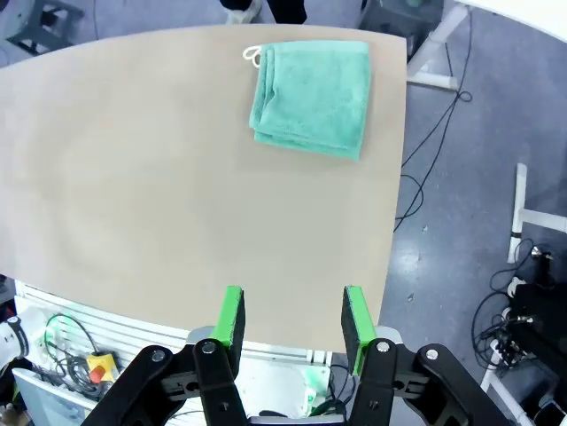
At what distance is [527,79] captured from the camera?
1.229 meters

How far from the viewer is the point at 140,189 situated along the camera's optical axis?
0.578 m

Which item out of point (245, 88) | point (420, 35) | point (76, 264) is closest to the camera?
point (245, 88)

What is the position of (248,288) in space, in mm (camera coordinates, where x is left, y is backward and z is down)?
(66, -578, 124)

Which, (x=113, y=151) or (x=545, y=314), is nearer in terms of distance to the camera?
(x=113, y=151)

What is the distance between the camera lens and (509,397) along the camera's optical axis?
116.0 cm

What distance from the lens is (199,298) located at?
591 mm

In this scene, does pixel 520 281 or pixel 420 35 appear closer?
pixel 420 35

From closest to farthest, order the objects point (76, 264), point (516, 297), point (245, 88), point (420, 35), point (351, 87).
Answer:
1. point (351, 87)
2. point (245, 88)
3. point (76, 264)
4. point (420, 35)
5. point (516, 297)

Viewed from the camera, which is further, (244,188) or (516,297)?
(516,297)

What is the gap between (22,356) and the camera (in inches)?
27.00

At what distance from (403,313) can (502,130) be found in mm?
1045

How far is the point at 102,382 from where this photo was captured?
2.577 feet

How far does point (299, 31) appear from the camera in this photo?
0.514 meters

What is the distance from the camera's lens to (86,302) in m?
0.625

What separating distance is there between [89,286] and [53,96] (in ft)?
1.488

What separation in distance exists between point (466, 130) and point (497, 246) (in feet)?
1.952

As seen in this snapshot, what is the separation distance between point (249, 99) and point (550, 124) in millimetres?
1680

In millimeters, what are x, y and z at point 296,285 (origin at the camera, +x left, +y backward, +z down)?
(-21, -568, 115)

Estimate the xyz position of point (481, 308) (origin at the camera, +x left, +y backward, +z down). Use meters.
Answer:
(-1.021, -1.407, 0.453)

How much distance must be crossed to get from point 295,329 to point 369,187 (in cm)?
29.2

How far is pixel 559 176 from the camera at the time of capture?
126.9 cm

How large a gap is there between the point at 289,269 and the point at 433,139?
44.44 inches
